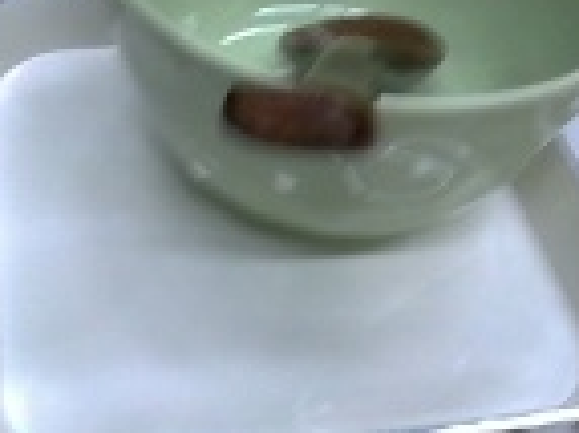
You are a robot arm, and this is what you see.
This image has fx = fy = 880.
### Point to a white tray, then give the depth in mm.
196,341, 196 mm

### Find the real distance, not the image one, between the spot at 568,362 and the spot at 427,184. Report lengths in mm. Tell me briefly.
My estimate is 57 mm.

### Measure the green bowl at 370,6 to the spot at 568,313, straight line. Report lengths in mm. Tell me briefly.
Roughly 103 mm.

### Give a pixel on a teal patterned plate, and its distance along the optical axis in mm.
This image doesn't seem to have a teal patterned plate in it.

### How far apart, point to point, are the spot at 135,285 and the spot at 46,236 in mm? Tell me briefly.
Looks like 26 mm.

